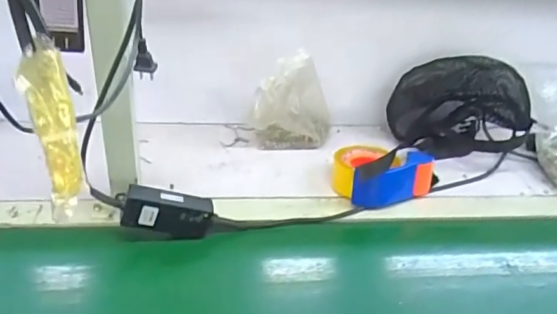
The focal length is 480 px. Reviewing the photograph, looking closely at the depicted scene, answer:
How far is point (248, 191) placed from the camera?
76.7 centimetres

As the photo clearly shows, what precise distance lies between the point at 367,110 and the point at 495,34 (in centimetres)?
68.7

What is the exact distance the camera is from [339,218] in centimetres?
72.8

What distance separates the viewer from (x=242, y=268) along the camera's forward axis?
992mm

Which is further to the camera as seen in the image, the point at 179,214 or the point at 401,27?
the point at 401,27

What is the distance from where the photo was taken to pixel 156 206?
629 millimetres

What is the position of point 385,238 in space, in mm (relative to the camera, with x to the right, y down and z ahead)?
(192, 146, 866)

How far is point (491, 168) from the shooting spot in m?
0.869

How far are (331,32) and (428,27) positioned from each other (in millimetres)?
209

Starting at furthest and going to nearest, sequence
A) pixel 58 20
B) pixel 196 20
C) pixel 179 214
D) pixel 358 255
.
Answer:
1. pixel 196 20
2. pixel 358 255
3. pixel 179 214
4. pixel 58 20

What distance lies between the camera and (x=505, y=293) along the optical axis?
725 millimetres

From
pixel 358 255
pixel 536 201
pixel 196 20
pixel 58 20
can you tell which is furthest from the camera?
pixel 196 20

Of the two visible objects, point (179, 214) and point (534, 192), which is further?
point (534, 192)

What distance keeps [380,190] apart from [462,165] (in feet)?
0.699

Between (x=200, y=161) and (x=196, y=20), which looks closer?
(x=200, y=161)

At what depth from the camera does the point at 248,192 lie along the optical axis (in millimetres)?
763

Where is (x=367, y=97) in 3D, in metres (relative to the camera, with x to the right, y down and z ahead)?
(0.192, -0.128, 1.041)

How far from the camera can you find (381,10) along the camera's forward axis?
972 millimetres

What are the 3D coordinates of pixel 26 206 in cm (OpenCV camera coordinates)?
(-35.8, 7.0, 68.6)

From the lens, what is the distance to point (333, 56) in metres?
1.066

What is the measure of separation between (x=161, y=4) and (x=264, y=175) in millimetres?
532

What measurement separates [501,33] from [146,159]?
117.0 centimetres

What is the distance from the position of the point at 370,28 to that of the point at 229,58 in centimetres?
33.5
